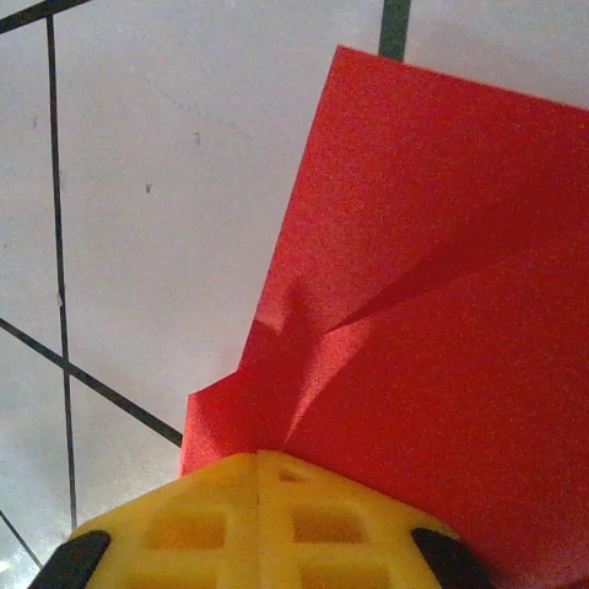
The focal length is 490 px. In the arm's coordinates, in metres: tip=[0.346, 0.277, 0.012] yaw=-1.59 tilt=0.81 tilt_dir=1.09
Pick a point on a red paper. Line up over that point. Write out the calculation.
Red paper: at (441, 349)
Going straight down, the gripper lands at: (256, 478)
Gap right in the image ≈ 0.035 m
Gap up in the image ≈ 0.031 m
Image right, in the arm's axes = (cos(yaw), sin(yaw)) = (cos(-1.59), sin(-1.59)) = (-0.019, -1.000)
Image up, in the arm's axes = (-sin(yaw), cos(yaw)) = (1.000, -0.019)
Move = gap right × image right + gap up × image up = 0.035 × (-0.019, -1.000) + 0.031 × (1.000, -0.019) = (0.030, -0.036) m
Goal = tip + move = (0.346, 0.277) + (0.030, -0.036) = (0.376, 0.241) m
Length of the move = √(0.030² + (-0.036)²) = 0.047 m
Already lined up (within 0.02 m)? 0.047 ≥ 0.02, so no
